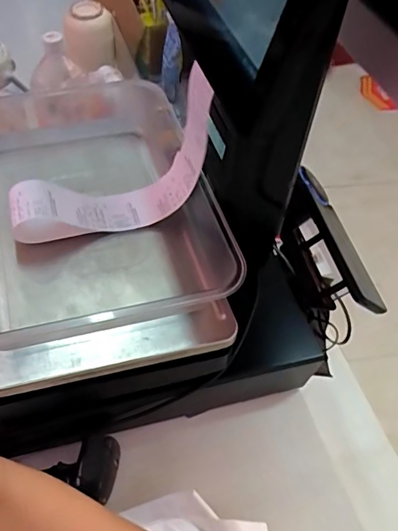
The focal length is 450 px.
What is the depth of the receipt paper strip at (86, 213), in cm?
48.7
